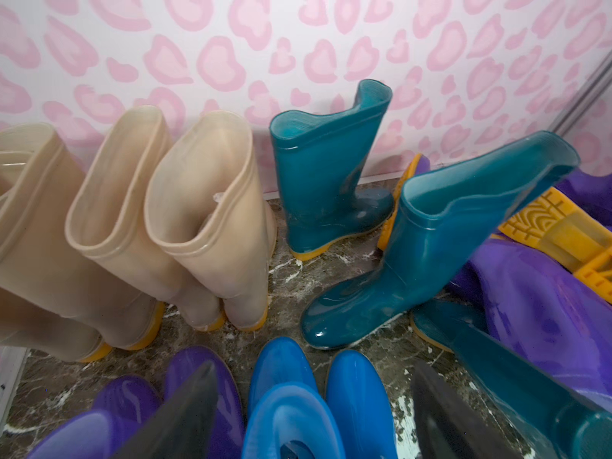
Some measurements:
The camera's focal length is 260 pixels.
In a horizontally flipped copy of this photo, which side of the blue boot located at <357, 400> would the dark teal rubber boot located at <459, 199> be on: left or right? left
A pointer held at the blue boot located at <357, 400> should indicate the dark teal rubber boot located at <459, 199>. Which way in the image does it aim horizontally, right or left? right
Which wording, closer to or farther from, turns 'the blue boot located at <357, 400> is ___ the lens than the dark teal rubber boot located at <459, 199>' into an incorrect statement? closer to
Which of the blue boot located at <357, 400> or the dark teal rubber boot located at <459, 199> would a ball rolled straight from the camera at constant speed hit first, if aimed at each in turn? the dark teal rubber boot
